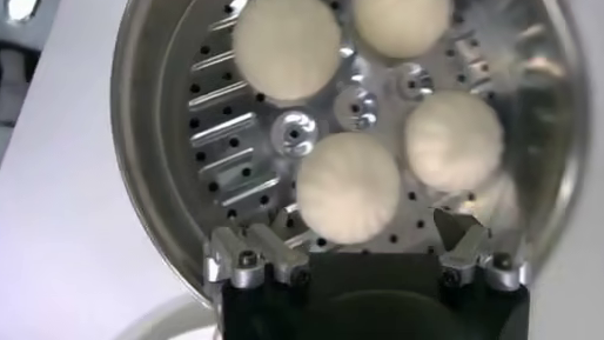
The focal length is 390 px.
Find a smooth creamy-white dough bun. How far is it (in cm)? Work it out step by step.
Location: (286, 37)
Endpoints: (234, 44), (340, 44)
Size in the image = 340 - 234 = 106 px
True size ≈ 7.4 cm
Distance = focal length × true size / size in the image = 390 × 7.4 / 106 = 27.2 cm
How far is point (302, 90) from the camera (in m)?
0.27
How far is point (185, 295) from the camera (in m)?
0.39
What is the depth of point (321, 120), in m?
0.29
